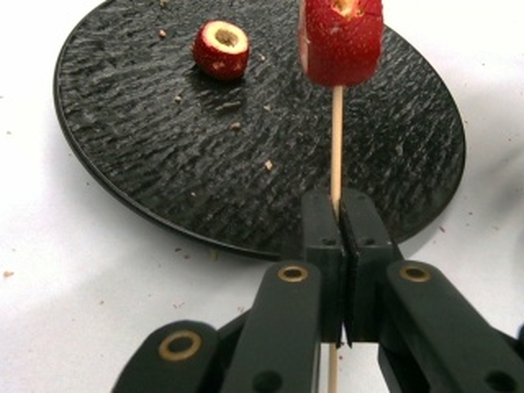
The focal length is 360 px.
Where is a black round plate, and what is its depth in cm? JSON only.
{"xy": [148, 115], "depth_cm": 16.3}
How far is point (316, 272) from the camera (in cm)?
7.2
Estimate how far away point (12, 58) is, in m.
0.182
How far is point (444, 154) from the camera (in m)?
0.186
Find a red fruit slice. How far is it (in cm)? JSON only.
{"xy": [341, 23], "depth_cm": 8.2}
